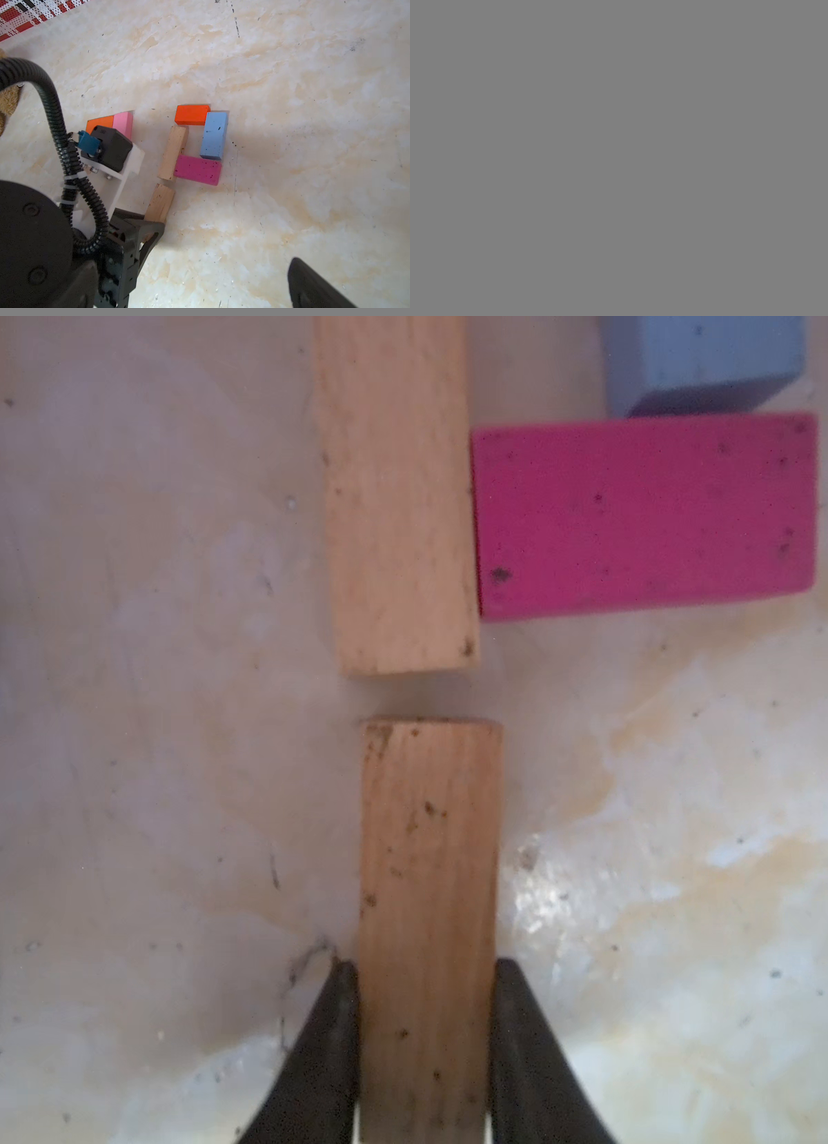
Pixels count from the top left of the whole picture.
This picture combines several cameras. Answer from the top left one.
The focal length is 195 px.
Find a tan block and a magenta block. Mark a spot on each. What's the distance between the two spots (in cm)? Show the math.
Tan block: at (173, 153), depth ~ 28.0 cm
Magenta block: at (196, 170), depth ~ 26.0 cm
Difference in the image plane ~ 3.8 cm
Depth difference = 28.0 - 26.0 = 2.0 cm
Total distance = sqrt(difference in the image plane**2 + depth difference**2) = sqrt(3.8**2 + 2.0**2) = 4.3 cm
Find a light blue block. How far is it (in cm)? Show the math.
Pixel: (214, 135)
Edges: (210, 159), (218, 110)
Size in pixels = sqrt((218 - 210)**2 + (159 - 110)**2) = 50 px
Physical size ~ 6.5 cm
Depth = focal length * physical size / size in pixels = 195 * 6.5 / 50 = 25.4 cm
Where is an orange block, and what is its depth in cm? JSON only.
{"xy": [192, 114], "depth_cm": 28.8}
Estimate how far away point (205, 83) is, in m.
0.309
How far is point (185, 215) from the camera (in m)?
0.263
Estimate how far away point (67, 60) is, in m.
0.462
